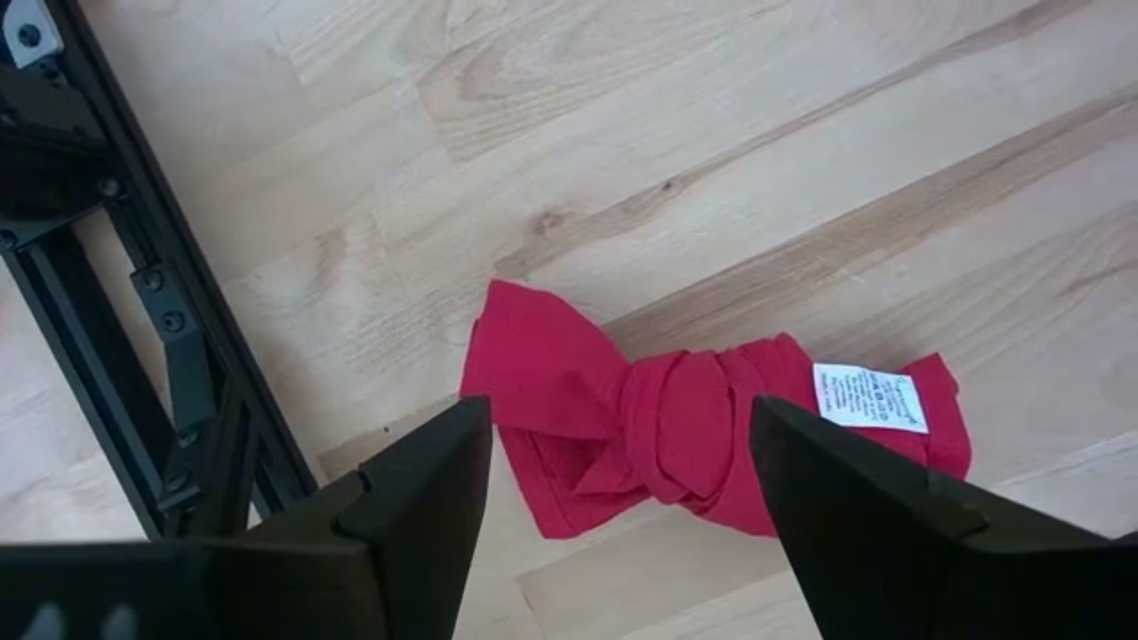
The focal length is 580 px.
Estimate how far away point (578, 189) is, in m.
0.262
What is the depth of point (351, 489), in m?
0.068
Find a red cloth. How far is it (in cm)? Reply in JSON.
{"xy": [623, 432], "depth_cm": 22.8}
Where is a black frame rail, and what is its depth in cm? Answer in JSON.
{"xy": [210, 459], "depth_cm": 22.6}
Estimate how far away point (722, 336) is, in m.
0.264
